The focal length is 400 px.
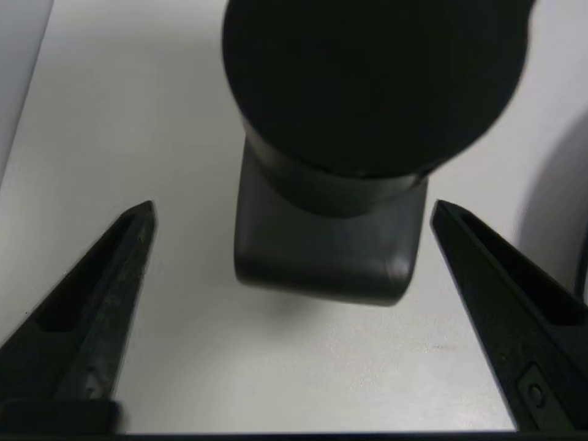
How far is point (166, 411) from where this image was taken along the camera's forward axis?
6.74 inches

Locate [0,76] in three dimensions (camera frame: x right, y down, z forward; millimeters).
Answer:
(-136, -67, 170)

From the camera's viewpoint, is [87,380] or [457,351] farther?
[457,351]

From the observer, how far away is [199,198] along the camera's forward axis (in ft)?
0.587

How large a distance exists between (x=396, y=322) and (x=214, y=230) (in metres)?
0.089

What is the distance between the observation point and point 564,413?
7.4 cm

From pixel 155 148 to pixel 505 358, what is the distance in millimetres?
157

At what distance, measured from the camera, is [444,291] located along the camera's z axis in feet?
0.578

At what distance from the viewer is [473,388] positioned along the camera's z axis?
17.3cm

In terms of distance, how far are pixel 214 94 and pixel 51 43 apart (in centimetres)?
8.8

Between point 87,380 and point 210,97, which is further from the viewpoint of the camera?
point 210,97

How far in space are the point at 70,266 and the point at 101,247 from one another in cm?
10.2

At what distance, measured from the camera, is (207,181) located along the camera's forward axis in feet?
0.590

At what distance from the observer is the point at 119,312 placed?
0.086 metres

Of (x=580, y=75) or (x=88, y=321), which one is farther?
(x=580, y=75)

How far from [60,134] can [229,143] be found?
8.3cm

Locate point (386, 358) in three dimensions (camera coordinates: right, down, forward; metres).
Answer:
(0.039, 0.059, 0.174)

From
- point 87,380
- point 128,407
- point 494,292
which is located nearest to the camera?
point 87,380

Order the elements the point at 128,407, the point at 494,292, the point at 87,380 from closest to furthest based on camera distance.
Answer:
the point at 87,380, the point at 494,292, the point at 128,407

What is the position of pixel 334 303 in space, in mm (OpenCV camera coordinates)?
(17, 36, 175)

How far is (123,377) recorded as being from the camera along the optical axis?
17.2 centimetres

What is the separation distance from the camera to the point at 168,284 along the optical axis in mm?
176
